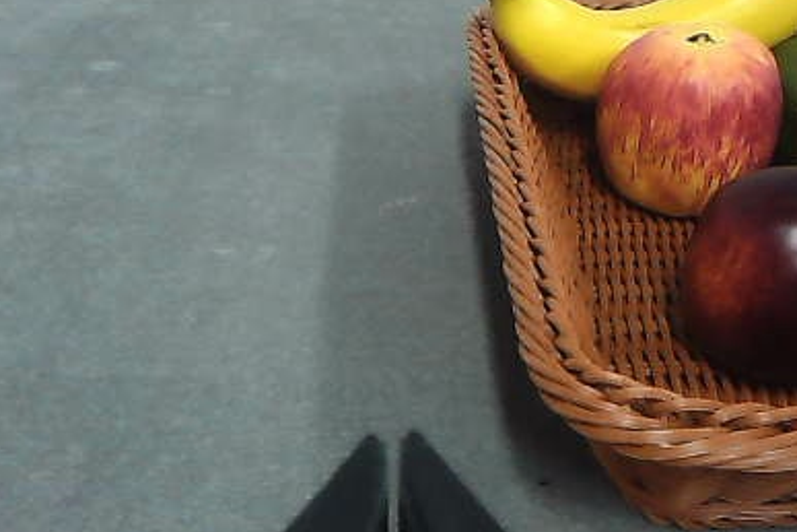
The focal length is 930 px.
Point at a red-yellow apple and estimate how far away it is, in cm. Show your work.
Pixel: (688, 120)
Endpoints: (688, 23), (688, 215)
Span in the image = 215 - 23 = 192 px
True span: about 7.4 cm
Distance from the camera = focal length * true span / span in the image = 930 * 7.4 / 192 = 35.8 cm
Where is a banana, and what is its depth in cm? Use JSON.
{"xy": [565, 44], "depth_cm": 38.9}
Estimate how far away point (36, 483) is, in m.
0.270
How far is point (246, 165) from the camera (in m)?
0.430
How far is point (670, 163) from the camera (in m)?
0.351
